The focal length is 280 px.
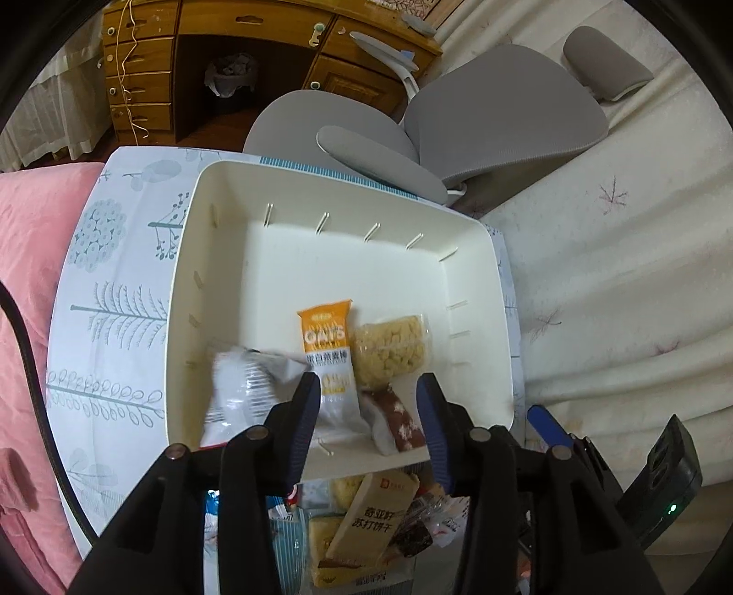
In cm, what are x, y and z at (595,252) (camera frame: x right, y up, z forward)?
(35.8, 9.0, 32.3)

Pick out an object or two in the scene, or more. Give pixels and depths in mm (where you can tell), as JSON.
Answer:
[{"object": "white patterned cover", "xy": [619, 275]}, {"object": "brown pastry packet", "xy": [399, 421], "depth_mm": 253}, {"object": "white bin", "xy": [220, 192], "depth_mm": 217}, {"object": "grey office chair", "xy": [504, 115], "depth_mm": 417}, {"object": "crumpled grey-white packet", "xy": [243, 389], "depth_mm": 178}]

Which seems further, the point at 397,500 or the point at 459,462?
the point at 397,500

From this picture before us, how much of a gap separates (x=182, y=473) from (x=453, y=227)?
0.335m

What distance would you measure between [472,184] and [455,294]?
0.380 meters

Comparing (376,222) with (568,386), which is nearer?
(376,222)

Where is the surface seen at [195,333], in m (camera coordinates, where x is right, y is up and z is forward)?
(-0.150, -0.021, 0.218)

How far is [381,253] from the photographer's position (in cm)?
34.0

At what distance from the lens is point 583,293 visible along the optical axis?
0.347m

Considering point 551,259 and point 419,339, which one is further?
point 551,259

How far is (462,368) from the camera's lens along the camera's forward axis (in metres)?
0.336

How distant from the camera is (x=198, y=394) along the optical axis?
0.674 ft

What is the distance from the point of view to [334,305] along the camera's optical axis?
27.6cm

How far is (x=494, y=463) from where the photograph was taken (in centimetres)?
6.3

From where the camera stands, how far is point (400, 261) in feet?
1.148

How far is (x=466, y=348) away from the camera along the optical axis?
334 mm

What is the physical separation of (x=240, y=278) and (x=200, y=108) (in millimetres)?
1257

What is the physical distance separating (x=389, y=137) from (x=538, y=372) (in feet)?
2.324
